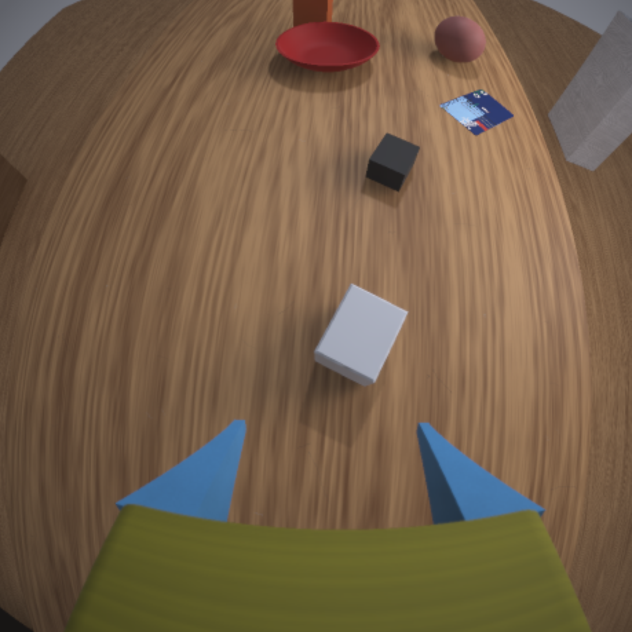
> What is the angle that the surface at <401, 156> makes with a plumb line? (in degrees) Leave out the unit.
90
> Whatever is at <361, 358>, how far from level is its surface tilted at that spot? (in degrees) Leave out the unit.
0
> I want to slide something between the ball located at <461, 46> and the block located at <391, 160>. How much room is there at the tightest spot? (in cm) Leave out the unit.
19.6
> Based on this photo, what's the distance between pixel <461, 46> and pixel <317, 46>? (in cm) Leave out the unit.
17.5
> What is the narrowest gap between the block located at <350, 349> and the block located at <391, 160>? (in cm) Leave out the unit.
10.9
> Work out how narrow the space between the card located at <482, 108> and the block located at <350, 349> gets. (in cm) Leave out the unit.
22.9
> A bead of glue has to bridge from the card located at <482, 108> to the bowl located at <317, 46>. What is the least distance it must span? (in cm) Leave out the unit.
9.0
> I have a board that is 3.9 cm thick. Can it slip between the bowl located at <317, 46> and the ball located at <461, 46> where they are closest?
yes
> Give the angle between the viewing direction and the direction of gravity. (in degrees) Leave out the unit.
15
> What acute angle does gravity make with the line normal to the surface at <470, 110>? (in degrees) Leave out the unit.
0
